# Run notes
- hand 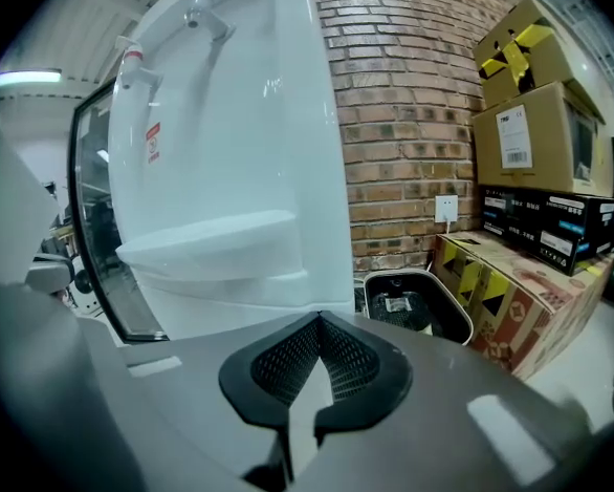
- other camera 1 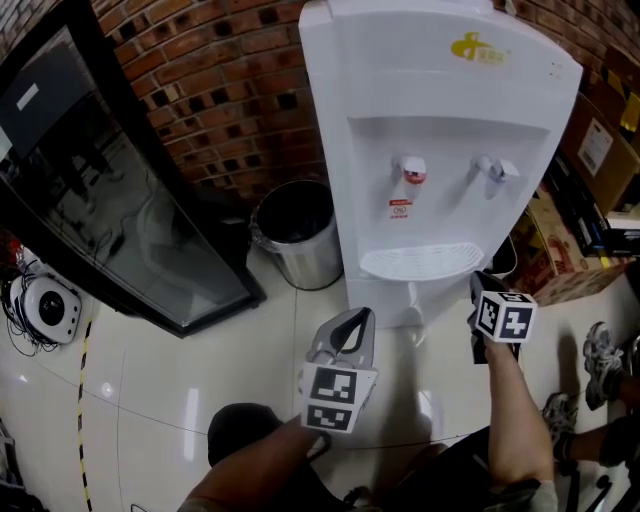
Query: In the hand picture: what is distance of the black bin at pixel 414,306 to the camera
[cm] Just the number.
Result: 35.1
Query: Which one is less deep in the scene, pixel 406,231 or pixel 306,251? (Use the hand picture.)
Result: pixel 306,251
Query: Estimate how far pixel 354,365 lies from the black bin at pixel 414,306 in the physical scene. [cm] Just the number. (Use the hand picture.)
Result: 39.0
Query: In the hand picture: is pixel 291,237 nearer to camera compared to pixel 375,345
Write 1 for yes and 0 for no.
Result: 0
